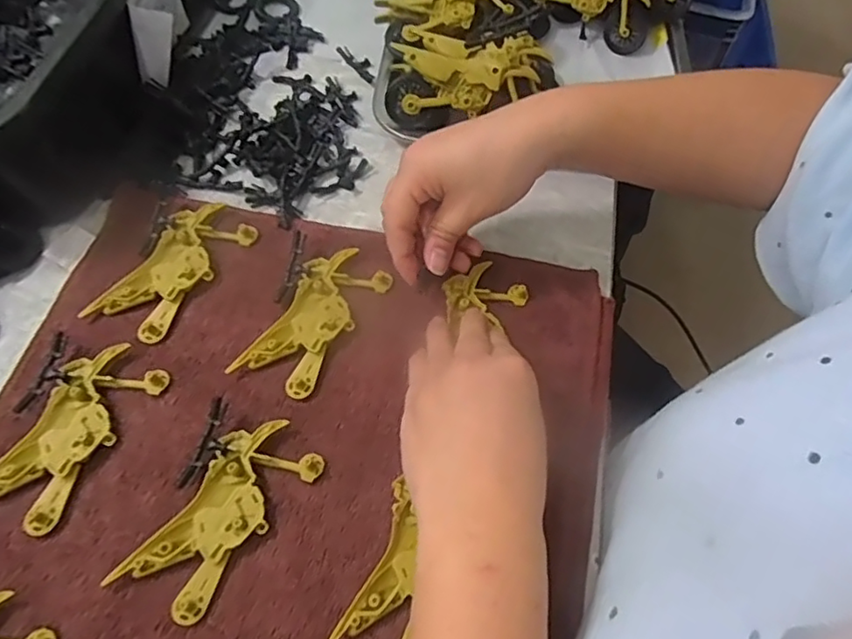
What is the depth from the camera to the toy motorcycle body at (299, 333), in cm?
37.8
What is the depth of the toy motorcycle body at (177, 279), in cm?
38.7
